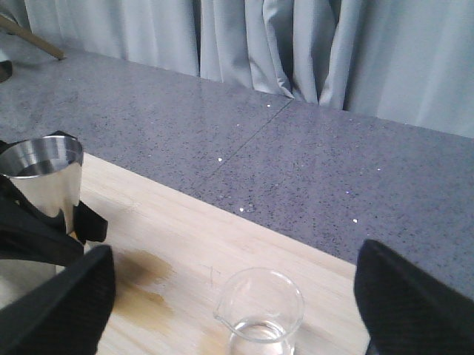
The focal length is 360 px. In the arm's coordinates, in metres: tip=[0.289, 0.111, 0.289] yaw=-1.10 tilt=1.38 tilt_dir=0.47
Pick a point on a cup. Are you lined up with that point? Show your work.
Cup: pixel (261, 306)
Going straight down, the gripper lands: below the picture
Offset right in the picture ≈ 0.012 m
Offset up in the picture ≈ 0.071 m
Picture right, in the arm's axes = (cos(yaw), sin(yaw)) = (cos(-1.10), sin(-1.10)) = (0.454, -0.891)
Picture up, in the arm's axes = (-sin(yaw), cos(yaw)) = (0.891, 0.454)
Move = offset right × picture right + offset up × picture up = 0.012 × (0.454, -0.891) + 0.071 × (0.891, 0.454) = (0.069, 0.022) m
Goal = tip + move = (0.289, 0.111) + (0.069, 0.022) = (0.358, 0.133) m
Length of the move = √(0.069² + 0.022²) = 0.072 m
Lined up (within 0.02 m)? 0.072 ≥ 0.02, so no
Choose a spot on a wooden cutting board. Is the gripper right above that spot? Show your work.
Wooden cutting board: pixel (178, 245)
Going straight down, the gripper lands: below the picture
Offset right in the picture ≈ -0.056 m
Offset up in the picture ≈ 0.161 m
Picture right, in the arm's axes = (cos(yaw), sin(yaw)) = (cos(-1.10), sin(-1.10)) = (0.454, -0.891)
Picture up, in the arm's axes = (-sin(yaw), cos(yaw)) = (0.891, 0.454)
Move = offset right × picture right + offset up × picture up = -0.056 × (0.454, -0.891) + 0.161 × (0.891, 0.454) = (0.118, 0.123) m
Goal = tip + move = (0.289, 0.111) + (0.118, 0.123) = (0.407, 0.234) m
Length of the move = √(0.118² + 0.123²) = 0.170 m
Lined up (within 0.02 m)? 0.170 ≥ 0.02, so no
